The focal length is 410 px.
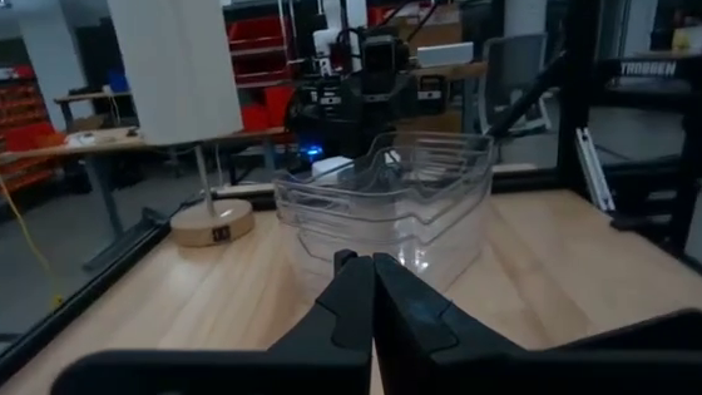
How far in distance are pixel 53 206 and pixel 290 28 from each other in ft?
8.788

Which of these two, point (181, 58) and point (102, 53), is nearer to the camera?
point (181, 58)

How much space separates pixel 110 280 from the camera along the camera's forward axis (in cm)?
52.8

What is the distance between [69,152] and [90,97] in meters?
1.949

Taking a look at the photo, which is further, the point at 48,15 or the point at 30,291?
the point at 48,15

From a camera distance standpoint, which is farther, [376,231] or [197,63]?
[197,63]

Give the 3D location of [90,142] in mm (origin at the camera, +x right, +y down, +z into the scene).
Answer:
(-1378, -292, 2103)

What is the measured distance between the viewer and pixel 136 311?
1.519 feet

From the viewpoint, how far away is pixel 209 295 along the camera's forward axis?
1.594 ft

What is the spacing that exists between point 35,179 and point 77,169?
1.099 feet

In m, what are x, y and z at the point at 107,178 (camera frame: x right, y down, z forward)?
(-1.469, -0.113, 2.393)

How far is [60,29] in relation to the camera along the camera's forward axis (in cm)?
426.8

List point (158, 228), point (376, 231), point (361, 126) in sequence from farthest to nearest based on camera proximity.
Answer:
point (158, 228) > point (361, 126) > point (376, 231)

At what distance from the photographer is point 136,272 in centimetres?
55.4

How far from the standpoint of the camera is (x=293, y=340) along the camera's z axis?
61mm

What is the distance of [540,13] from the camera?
12.667ft

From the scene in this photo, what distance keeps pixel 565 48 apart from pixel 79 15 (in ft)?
16.939

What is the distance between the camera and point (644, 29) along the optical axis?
4409 millimetres

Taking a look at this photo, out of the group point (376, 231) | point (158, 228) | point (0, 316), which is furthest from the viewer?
point (0, 316)

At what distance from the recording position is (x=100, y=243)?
260.2cm

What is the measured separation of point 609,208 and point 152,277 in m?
0.686

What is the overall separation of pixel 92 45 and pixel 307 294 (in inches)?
199.92

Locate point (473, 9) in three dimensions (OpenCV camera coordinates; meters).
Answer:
(1.190, -1.834, 4.008)
